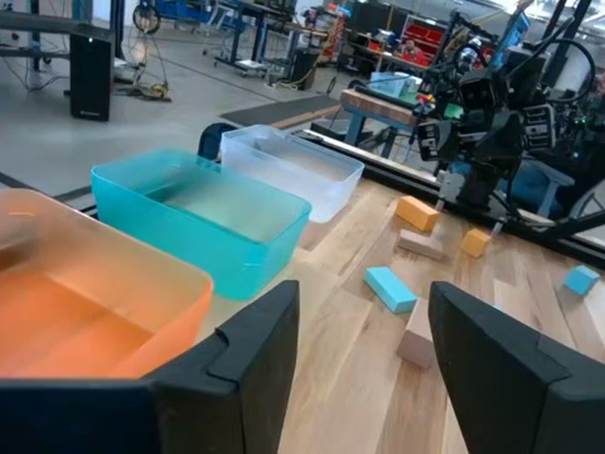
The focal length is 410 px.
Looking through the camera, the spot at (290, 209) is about 44.7cm away.
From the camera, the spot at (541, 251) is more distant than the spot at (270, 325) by 57.7cm.
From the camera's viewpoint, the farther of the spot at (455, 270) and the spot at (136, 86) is the spot at (136, 86).
